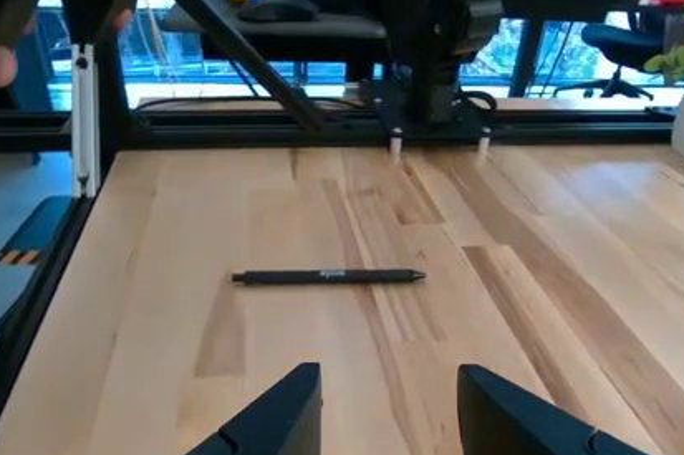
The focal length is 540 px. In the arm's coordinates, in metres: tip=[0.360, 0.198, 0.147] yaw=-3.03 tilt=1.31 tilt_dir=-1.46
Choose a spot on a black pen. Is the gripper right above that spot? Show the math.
Black pen: at (327, 278)
Going straight down, the gripper lands: below the picture
Offset right in the picture ≈ -0.023 m
Offset up in the picture ≈ 0.258 m
Picture right, in the arm's axes = (cos(yaw), sin(yaw)) = (cos(-3.03), sin(-3.03)) = (-0.994, -0.111)
Picture up, in the arm's axes = (-sin(yaw), cos(yaw)) = (0.111, -0.994)
Move = offset right · picture right + offset up · picture up = -0.023 · (-0.994, -0.111) + 0.258 · (0.111, -0.994) = (0.052, -0.254) m
New position = tip + move = (0.360, 0.198) + (0.052, -0.254) = (0.412, -0.056) m
Distance to move = √(0.052² + (-0.254)²) = 0.259 m
Lined up (within 0.02 m)? 0.259 ≥ 0.02, so no
